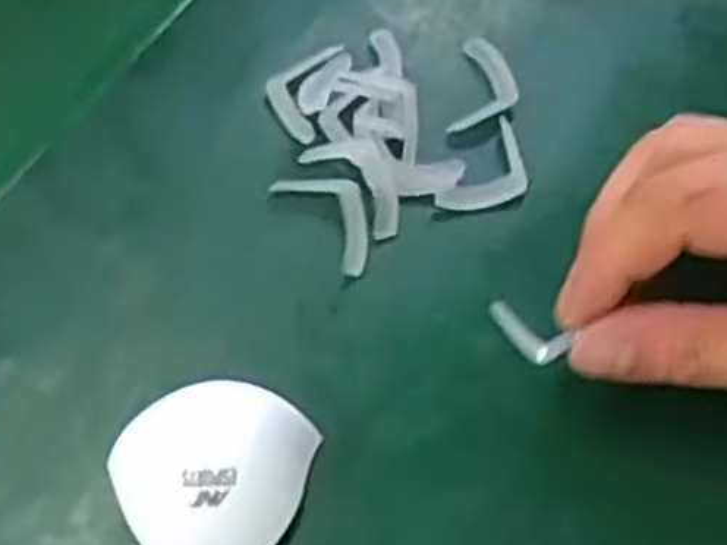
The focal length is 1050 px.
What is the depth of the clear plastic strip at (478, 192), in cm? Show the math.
Opposite edges: (509, 120), (437, 208)
Physical size: about 4.3 cm
Apparent size = sqrt((509 - 437)^2 + (208 - 120)^2) = 114 px
Distance from the camera = focal length * physical size / apparent size = 1050 * 4.3 / 114 = 39.6 cm
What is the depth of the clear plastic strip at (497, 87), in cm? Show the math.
Opposite edges: (477, 36), (458, 134)
Physical size: about 4.0 cm
Apparent size = sqrt((477 - 458)^2 + (134 - 36)^2) = 100 px
Distance from the camera = focal length * physical size / apparent size = 1050 * 4.0 / 100 = 42.0 cm
